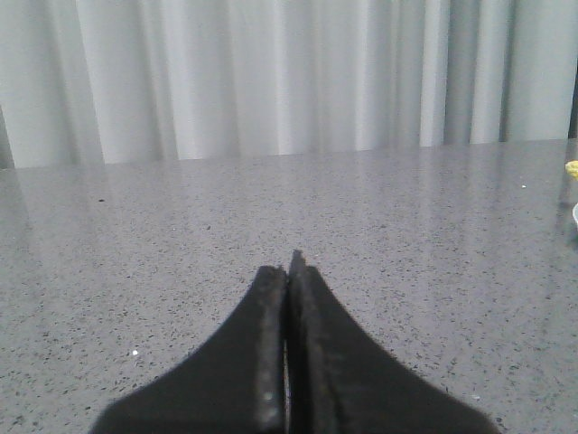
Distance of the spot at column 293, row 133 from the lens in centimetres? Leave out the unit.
74.3
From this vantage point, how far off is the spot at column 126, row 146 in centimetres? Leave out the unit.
75.3
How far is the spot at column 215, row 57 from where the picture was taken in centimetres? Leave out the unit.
70.9
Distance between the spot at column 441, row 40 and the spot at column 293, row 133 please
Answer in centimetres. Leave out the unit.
27.3
